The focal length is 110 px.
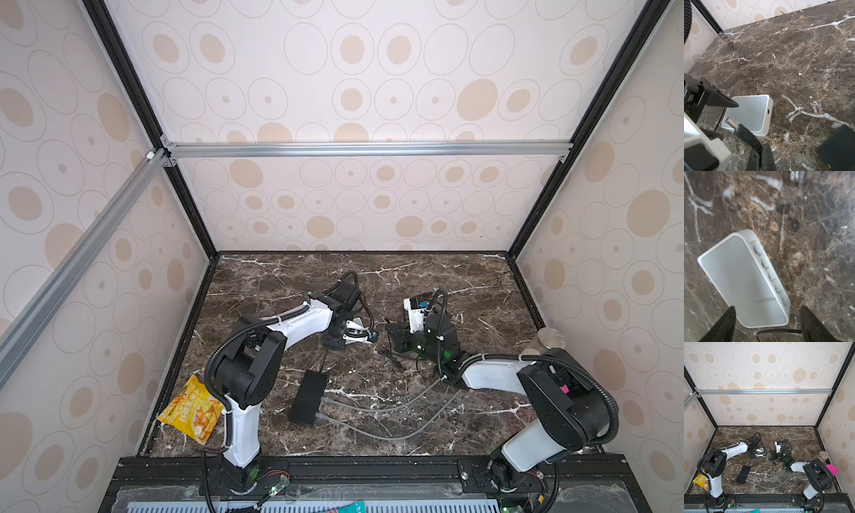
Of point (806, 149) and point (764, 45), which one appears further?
point (764, 45)

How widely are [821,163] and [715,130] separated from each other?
216 millimetres

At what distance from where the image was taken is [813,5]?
0.399 meters

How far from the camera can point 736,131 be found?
0.081m

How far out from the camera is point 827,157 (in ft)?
0.453

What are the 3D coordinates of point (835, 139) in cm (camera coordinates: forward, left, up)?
(14.4, -7.8, -6.0)

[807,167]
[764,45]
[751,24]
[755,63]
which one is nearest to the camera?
[807,167]

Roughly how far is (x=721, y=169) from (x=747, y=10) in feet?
1.894

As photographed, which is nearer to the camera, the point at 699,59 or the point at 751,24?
the point at 751,24

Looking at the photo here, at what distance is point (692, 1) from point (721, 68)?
1.446 ft

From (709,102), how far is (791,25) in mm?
320

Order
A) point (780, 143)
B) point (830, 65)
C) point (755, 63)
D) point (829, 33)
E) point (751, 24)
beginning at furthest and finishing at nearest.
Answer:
point (751, 24), point (755, 63), point (829, 33), point (830, 65), point (780, 143)

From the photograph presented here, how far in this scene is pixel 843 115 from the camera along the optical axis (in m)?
0.176

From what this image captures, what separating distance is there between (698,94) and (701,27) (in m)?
0.655

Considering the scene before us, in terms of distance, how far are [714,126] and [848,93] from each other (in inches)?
11.25

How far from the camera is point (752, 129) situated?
20.0 cm

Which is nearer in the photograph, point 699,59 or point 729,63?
point 729,63

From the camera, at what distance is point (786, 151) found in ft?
0.594

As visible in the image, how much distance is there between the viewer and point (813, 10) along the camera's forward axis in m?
0.352

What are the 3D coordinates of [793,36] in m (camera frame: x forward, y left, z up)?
(0.327, -0.064, 0.128)

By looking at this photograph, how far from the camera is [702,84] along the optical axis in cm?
16.2

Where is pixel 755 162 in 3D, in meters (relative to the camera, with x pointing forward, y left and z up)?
(0.073, 0.009, -0.046)

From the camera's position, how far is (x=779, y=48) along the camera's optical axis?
1.068 ft
